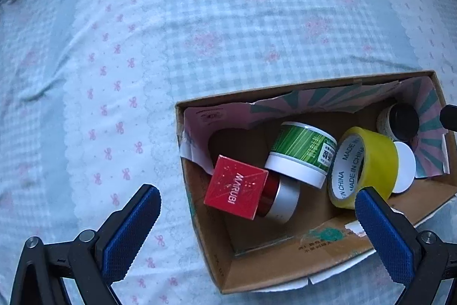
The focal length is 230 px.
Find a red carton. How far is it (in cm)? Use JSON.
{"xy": [236, 184], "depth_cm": 16.9}
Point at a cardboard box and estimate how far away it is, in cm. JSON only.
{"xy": [247, 255], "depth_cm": 22.5}
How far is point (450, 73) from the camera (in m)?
0.355
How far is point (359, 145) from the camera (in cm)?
26.5
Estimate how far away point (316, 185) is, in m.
0.220
